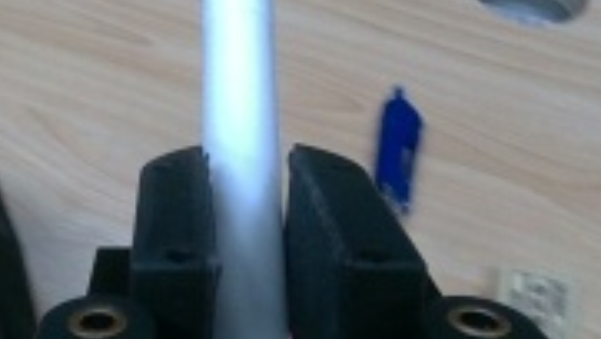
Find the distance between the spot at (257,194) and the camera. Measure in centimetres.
around 9.6 centimetres
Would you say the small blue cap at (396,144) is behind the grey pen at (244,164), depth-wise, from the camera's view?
yes
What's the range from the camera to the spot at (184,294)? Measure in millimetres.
around 73 millimetres
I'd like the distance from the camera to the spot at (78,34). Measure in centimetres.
around 31.9 centimetres
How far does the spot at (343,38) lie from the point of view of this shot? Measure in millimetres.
around 326 millimetres
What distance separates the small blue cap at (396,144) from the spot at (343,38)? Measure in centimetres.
around 7.2 centimetres
